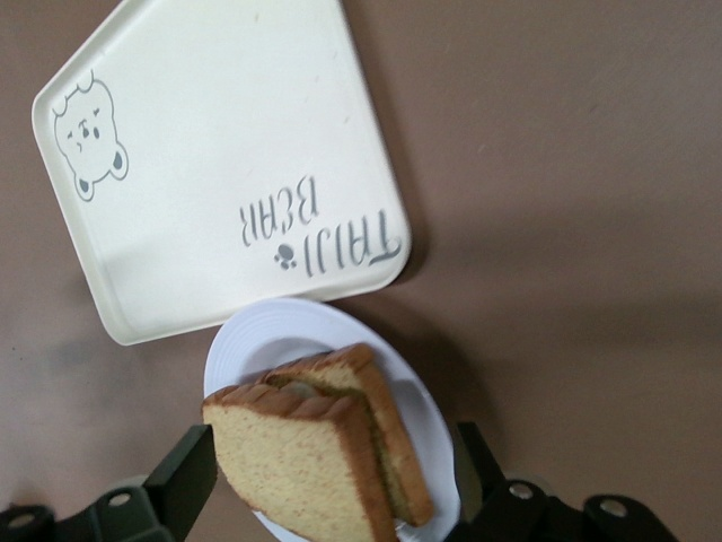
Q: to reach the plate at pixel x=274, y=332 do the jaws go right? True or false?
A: false
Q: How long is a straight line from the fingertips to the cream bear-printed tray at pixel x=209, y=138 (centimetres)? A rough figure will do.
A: Around 26 cm, I'd say.
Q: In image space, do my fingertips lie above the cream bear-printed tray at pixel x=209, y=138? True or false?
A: False.
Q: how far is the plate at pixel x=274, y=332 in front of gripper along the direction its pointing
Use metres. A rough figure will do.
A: 0.15 m more.
